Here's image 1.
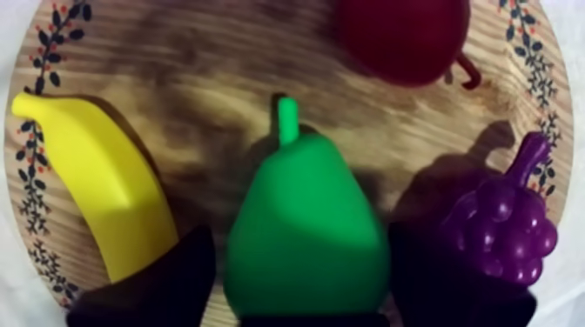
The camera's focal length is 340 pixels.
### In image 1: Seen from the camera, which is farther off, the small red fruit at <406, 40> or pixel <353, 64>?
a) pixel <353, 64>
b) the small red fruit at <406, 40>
a) pixel <353, 64>

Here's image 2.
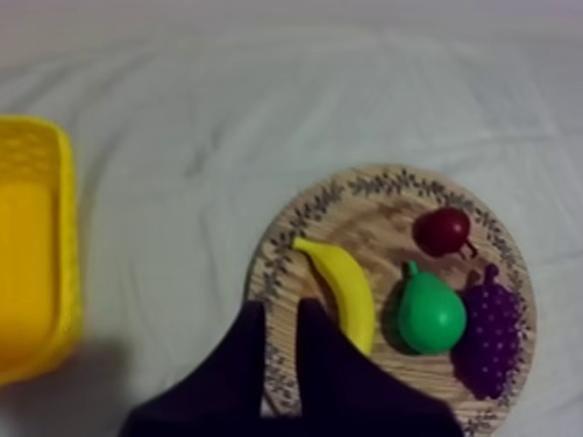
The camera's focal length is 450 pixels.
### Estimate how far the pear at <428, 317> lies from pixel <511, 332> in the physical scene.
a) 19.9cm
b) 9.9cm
b) 9.9cm

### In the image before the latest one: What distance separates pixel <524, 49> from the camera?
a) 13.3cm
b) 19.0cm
a) 13.3cm

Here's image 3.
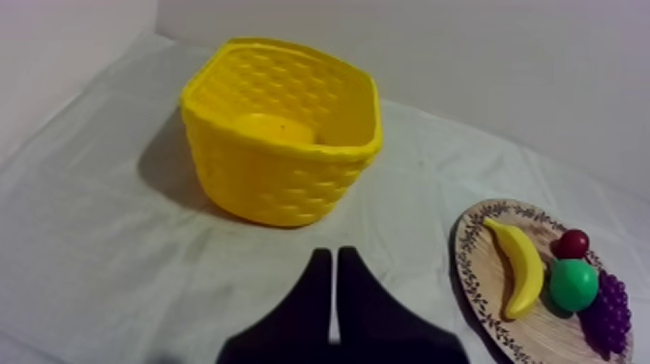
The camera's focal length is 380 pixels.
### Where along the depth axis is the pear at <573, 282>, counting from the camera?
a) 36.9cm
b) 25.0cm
a) 36.9cm

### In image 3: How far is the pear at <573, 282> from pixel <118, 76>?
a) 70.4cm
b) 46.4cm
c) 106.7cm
a) 70.4cm

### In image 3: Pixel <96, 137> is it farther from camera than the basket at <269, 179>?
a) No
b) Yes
b) Yes

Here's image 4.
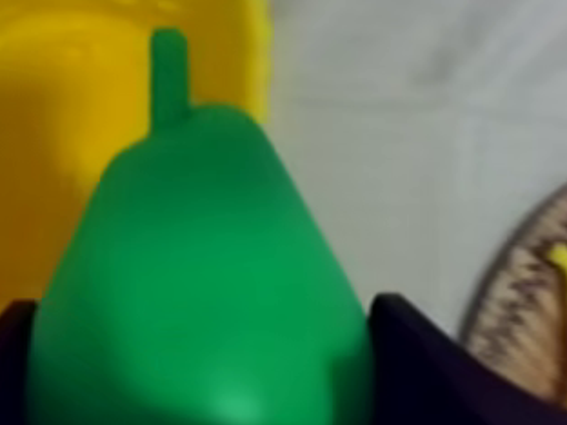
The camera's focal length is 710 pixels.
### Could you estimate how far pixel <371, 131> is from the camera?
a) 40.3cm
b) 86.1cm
a) 40.3cm

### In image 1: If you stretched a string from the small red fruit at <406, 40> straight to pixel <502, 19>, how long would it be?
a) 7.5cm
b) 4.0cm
a) 7.5cm

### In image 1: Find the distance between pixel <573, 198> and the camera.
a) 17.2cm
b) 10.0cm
a) 17.2cm

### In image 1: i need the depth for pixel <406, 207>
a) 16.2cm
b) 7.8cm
a) 16.2cm

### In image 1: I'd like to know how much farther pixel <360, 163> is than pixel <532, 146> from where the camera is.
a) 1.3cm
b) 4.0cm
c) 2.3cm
b) 4.0cm

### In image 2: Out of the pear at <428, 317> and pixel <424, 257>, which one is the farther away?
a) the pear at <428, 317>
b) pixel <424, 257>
b) pixel <424, 257>

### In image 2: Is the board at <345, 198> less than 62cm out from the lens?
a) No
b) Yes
b) Yes

